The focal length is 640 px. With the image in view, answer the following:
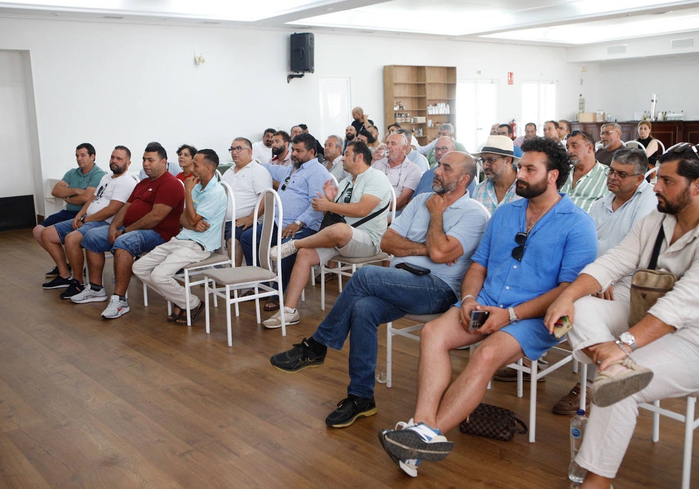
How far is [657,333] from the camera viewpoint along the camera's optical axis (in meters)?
2.15

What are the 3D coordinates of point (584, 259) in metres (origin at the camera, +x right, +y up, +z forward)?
(0.92, -0.06, 2.52)

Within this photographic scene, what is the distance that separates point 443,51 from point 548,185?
11.9 metres

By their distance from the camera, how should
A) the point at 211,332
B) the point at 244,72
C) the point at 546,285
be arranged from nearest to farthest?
the point at 546,285
the point at 211,332
the point at 244,72

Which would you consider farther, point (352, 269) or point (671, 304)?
point (352, 269)

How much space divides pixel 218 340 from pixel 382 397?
1.39 metres

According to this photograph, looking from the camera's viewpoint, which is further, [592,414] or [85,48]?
[85,48]

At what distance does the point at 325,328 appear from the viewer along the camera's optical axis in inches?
119

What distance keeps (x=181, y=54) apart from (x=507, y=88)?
28.0 ft

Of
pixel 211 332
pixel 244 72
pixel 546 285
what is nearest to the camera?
pixel 546 285

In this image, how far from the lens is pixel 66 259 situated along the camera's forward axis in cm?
578

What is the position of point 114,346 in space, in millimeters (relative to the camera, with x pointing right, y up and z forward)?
(-1473, -637, 4039)

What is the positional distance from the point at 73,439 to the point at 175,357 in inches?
40.0

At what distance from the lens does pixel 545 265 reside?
2.57m

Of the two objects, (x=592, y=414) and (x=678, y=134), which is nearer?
(x=592, y=414)

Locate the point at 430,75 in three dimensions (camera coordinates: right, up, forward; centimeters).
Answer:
(169, 351, 1341)

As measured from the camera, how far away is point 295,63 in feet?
36.0

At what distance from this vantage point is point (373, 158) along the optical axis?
6.14 metres

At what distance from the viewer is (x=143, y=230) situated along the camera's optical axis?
15.5ft

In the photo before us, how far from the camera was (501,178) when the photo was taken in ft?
11.7

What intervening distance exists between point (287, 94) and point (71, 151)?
3798 millimetres

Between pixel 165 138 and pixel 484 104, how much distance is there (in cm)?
804

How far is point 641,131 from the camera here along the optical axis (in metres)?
8.72
